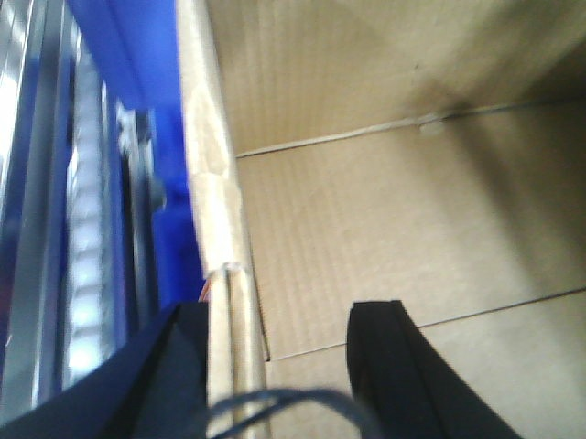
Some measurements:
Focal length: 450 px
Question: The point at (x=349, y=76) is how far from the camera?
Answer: 0.285 metres

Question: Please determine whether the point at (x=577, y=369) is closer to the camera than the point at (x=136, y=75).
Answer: Yep

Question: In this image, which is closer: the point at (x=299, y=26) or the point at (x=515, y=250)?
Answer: The point at (x=299, y=26)

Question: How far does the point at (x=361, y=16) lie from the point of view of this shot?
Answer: 0.243 metres

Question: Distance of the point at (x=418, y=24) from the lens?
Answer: 0.257 metres

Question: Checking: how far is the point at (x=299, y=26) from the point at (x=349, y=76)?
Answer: 0.059 metres

